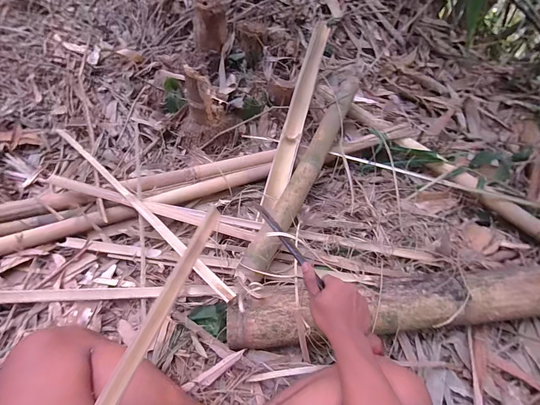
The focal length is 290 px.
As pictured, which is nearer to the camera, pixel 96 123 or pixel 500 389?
pixel 500 389

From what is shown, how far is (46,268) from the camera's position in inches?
28.57

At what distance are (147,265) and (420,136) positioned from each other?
1048mm

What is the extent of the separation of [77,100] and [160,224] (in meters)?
0.769

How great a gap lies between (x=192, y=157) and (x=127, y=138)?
0.282m

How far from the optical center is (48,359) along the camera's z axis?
43.3cm

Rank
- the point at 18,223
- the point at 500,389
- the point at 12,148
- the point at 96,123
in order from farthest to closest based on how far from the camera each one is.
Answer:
the point at 96,123, the point at 12,148, the point at 18,223, the point at 500,389

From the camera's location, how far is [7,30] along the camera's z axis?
133.1 centimetres

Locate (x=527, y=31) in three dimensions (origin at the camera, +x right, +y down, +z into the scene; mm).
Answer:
(1394, -924, 1572)

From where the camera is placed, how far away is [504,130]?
124.2 centimetres

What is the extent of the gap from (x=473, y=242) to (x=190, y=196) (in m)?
0.851

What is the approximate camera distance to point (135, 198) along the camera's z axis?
79.3cm

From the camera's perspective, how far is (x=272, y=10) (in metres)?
1.279

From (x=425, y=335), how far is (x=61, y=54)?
5.603 feet

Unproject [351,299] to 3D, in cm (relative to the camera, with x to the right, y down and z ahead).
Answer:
(13.2, 15.7, 46.9)

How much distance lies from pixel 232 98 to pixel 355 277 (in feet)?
2.527

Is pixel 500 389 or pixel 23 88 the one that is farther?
pixel 23 88

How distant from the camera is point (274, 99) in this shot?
3.378 feet

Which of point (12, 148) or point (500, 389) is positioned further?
point (12, 148)

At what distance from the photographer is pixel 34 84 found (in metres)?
1.157

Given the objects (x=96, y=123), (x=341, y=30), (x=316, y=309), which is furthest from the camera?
(x=341, y=30)

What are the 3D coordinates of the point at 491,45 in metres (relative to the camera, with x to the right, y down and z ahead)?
(1.278, -0.906, 1.675)

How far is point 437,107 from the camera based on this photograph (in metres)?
1.144
